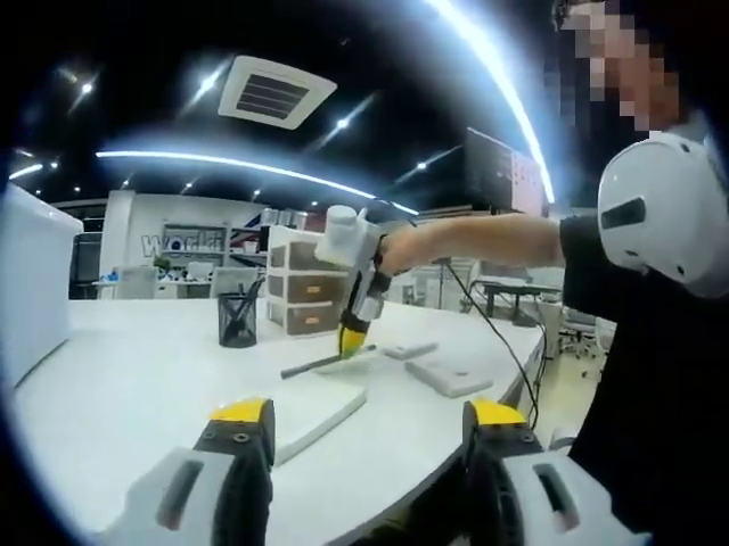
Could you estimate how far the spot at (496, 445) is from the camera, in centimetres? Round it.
6 cm.
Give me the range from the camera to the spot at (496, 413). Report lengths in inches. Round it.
3 in.
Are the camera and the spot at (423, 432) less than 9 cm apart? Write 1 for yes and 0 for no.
0
